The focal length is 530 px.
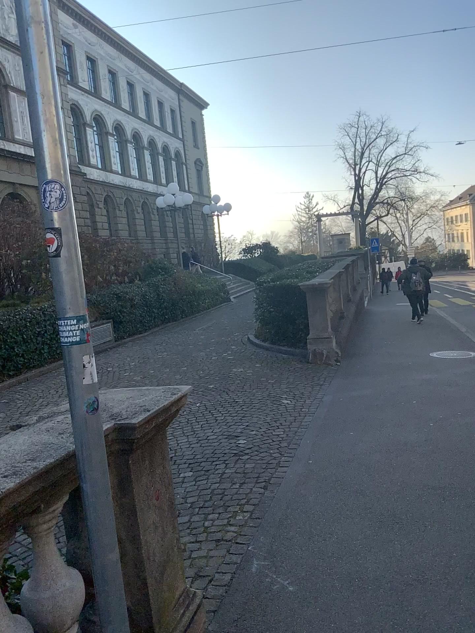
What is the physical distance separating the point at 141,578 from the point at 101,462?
0.86 metres

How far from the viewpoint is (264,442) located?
4.79 m

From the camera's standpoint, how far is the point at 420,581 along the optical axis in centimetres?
253

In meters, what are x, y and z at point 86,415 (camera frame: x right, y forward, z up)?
(-0.38, 1.35, -0.27)

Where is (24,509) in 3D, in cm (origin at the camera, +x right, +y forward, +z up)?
(-60, 148, -56)

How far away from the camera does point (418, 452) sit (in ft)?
13.8

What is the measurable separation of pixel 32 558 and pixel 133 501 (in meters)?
0.38

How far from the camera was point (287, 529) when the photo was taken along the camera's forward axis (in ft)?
10.3

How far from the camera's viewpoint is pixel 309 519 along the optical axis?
10.6 ft

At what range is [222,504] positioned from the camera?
11.8 feet

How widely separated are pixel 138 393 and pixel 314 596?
1.32 metres

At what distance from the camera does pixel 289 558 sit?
2803 millimetres

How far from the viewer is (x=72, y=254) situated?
1339 millimetres

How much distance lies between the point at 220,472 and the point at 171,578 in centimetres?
212

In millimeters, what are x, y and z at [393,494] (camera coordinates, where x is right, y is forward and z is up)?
(1049, 3514, -1237)

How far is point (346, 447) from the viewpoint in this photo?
4.42 meters
